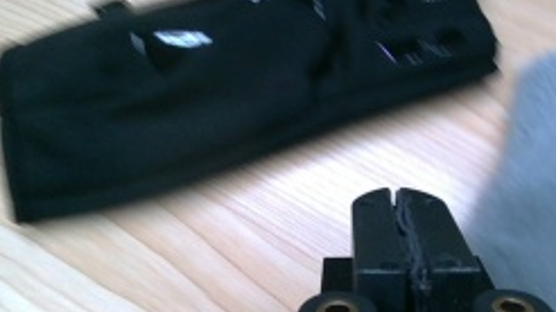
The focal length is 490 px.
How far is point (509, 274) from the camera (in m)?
0.146
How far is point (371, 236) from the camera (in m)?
0.089
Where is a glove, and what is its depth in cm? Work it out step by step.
Location: (161, 93)
Edge pixels: (2, 136), (477, 6)
Apparent size = sqrt((477 - 2)^2 + (136 - 6)^2) = 492 px
Actual size ≈ 17.8 cm
Distance = focal length * actual size / apparent size = 490 * 17.8 / 492 = 17.7 cm
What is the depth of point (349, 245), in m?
0.163
